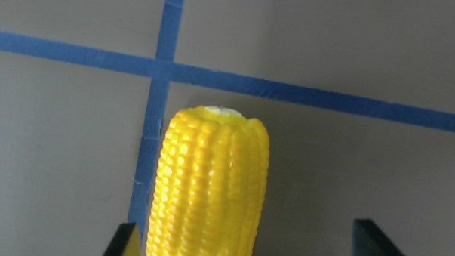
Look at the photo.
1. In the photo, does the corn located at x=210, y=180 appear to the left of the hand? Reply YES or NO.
YES.
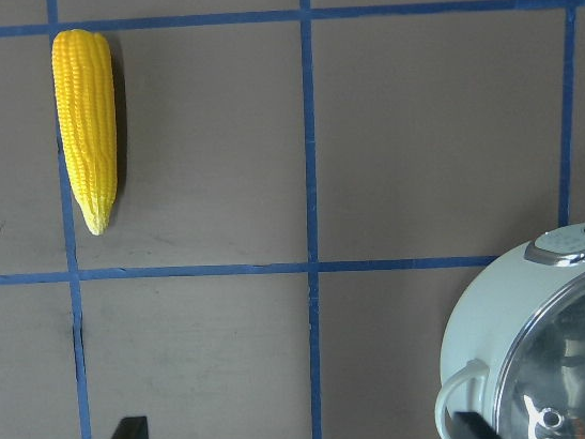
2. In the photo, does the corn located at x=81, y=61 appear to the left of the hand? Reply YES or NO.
YES.
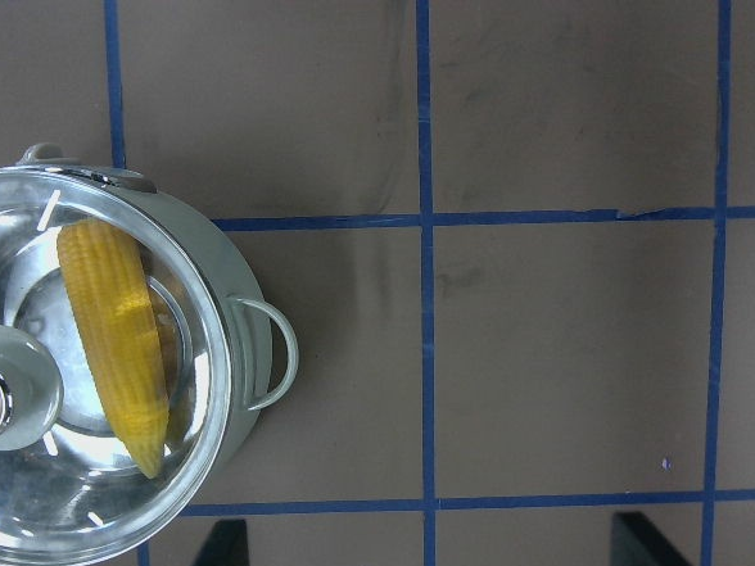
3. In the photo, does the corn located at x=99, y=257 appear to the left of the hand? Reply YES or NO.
YES.
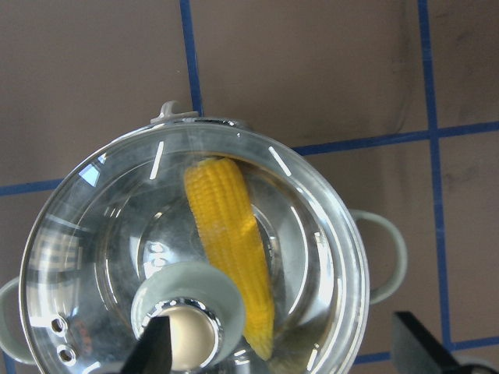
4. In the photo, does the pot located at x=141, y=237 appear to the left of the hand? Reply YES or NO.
YES.
